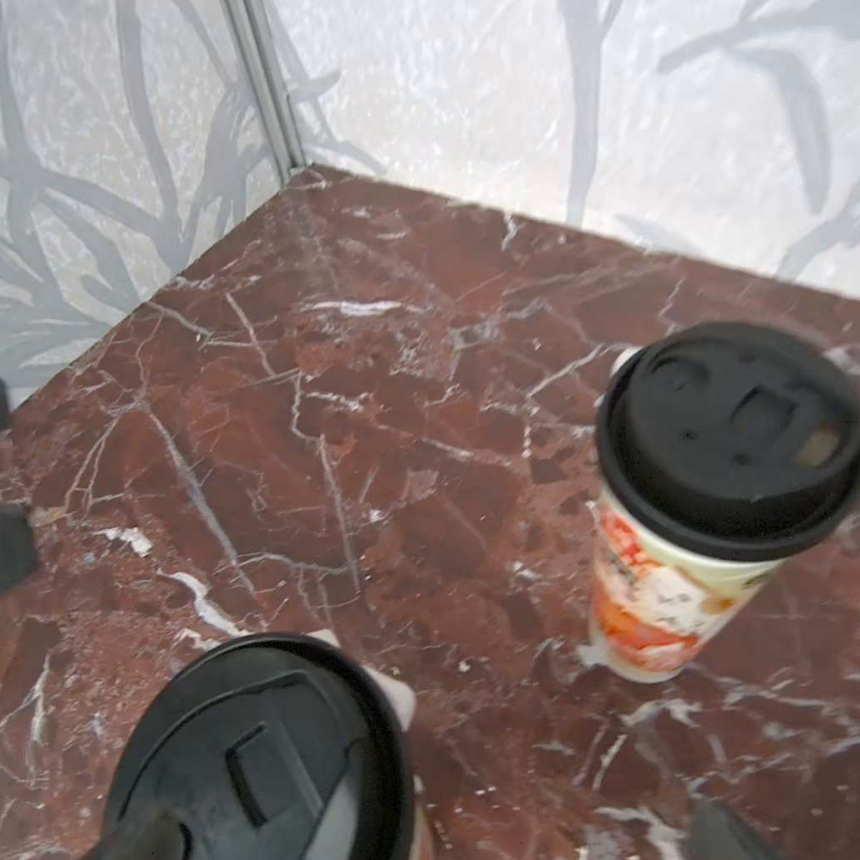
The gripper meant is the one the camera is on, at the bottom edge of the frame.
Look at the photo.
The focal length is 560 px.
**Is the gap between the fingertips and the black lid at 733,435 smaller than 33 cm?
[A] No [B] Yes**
[B] Yes

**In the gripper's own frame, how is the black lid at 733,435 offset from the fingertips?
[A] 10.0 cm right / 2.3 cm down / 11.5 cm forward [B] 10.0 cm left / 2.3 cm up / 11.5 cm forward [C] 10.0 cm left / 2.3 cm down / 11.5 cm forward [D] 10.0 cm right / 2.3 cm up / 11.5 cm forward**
[D] 10.0 cm right / 2.3 cm up / 11.5 cm forward

